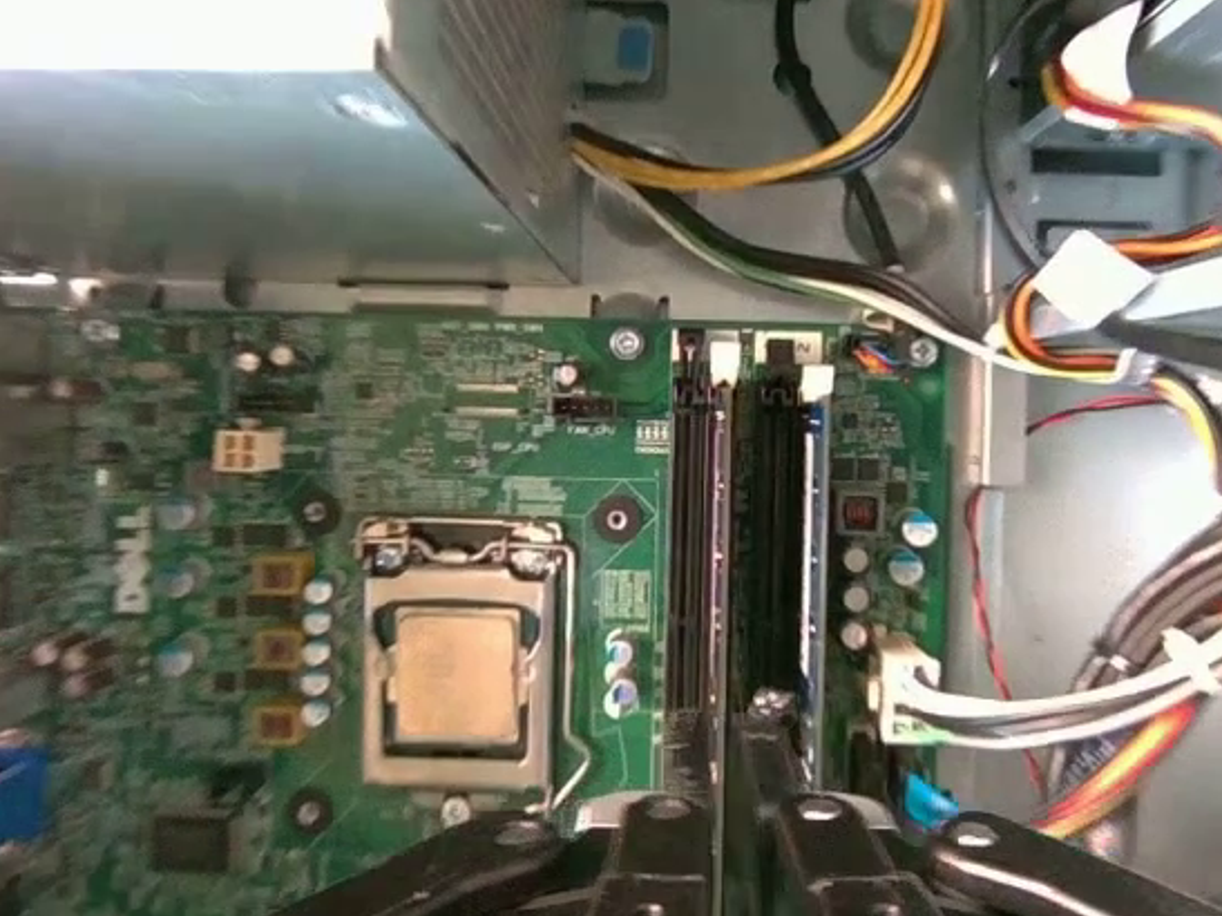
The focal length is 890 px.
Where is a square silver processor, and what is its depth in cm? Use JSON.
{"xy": [456, 680], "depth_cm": 21.4}
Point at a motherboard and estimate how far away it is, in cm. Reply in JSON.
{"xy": [356, 581], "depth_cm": 21.7}
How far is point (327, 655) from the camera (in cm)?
21.3
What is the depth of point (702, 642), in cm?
21.6
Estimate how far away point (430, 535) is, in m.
0.218
